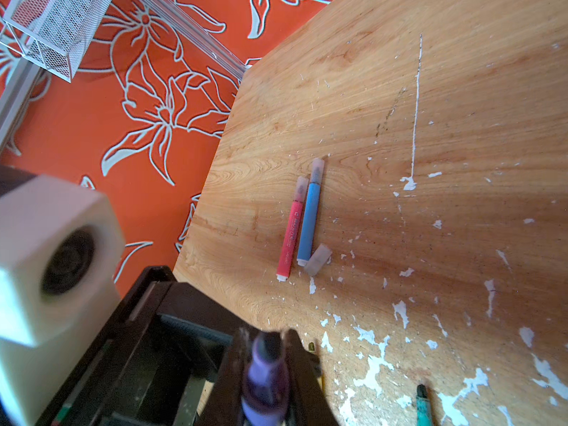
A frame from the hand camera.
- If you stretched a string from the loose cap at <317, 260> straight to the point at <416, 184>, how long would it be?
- 12.2 centimeters
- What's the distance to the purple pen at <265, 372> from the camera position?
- 6.9 centimeters
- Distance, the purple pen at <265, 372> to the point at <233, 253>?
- 37.1 centimeters
